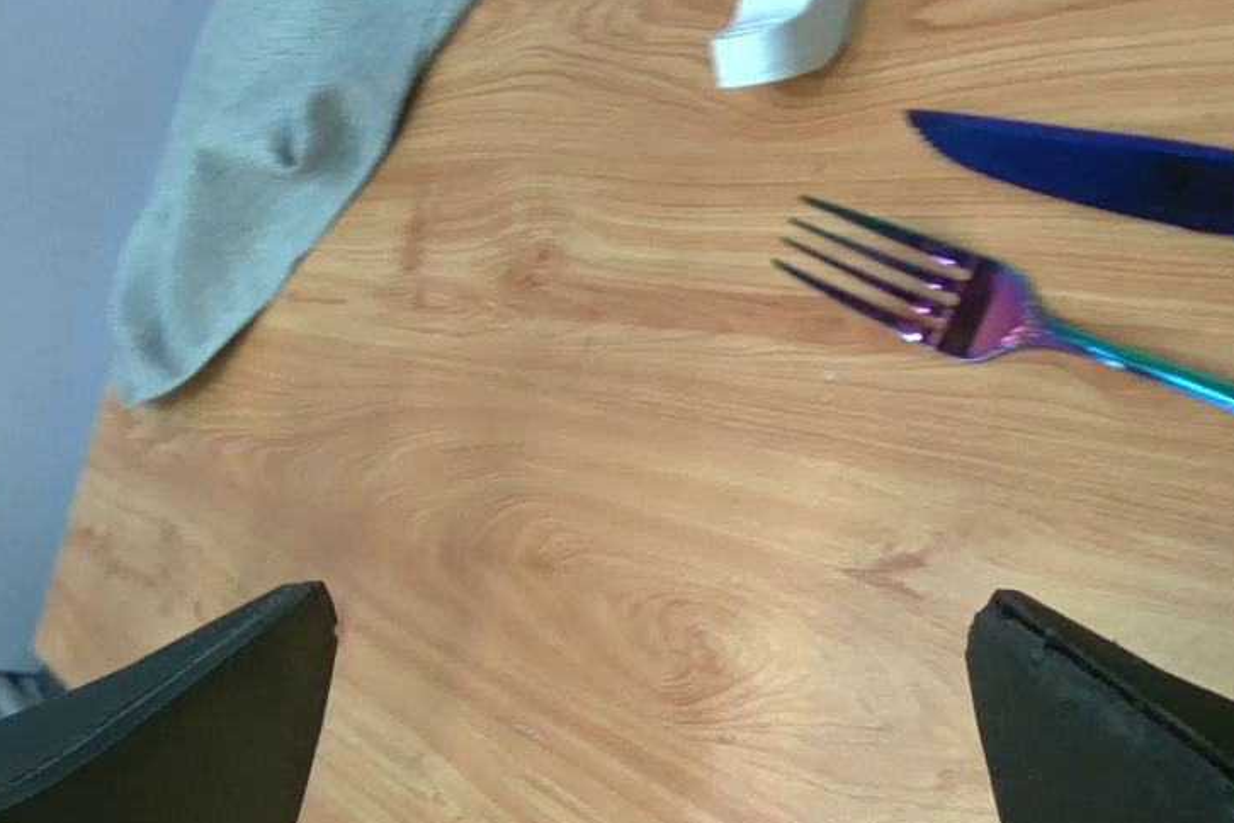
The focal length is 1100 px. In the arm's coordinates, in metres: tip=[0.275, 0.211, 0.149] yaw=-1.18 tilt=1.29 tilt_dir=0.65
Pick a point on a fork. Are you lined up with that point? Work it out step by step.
Fork: at (959, 305)
Going straight down, the gripper lands at: (1055, 703)
Offset right in the picture ≈ -0.012 m
Offset up in the picture ≈ 0.102 m
Picture right, in the arm's axes = (cos(yaw), sin(yaw)) = (cos(-1.18), sin(-1.18)) = (0.381, -0.925)
Picture up, in the arm's axes = (-sin(yaw), cos(yaw)) = (0.925, 0.381)
Move = offset right × picture right + offset up × picture up = -0.012 × (0.381, -0.925) + 0.102 × (0.925, 0.381) = (0.090, 0.050) m
New position = tip + move = (0.275, 0.211) + (0.090, 0.050) = (0.365, 0.261) m
Distance to move = √(0.090² + 0.050²) = 0.103 m
Lined up (within 0.02 m)? 0.103 ≥ 0.02, so no
